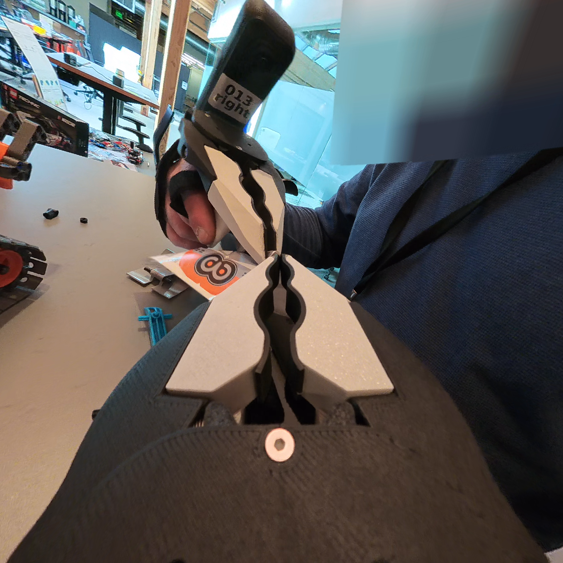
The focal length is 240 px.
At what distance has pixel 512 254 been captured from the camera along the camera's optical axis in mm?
181

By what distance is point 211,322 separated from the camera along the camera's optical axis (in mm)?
85

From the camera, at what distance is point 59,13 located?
461.6cm

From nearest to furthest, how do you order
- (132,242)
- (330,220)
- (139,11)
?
(132,242), (330,220), (139,11)

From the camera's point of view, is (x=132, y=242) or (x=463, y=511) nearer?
(x=463, y=511)

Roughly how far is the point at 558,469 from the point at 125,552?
286mm

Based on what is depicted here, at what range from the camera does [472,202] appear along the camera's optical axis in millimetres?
214

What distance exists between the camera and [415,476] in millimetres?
45

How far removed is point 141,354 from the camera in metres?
0.198

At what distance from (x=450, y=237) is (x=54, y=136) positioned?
1.802 m

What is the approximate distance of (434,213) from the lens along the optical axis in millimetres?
248

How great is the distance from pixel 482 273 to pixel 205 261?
0.712ft

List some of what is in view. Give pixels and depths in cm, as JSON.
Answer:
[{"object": "sticker sheet", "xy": [210, 271], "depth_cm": 14.3}, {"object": "grey table", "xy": [76, 350], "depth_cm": 17.9}]

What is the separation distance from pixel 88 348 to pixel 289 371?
0.171 m

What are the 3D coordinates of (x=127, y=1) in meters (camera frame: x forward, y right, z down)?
(4.624, -3.017, -5.485)

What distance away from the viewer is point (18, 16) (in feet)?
12.809

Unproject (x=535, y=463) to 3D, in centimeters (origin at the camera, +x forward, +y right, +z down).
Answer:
(18.3, 19.7, 14.1)

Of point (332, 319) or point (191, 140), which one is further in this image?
point (191, 140)
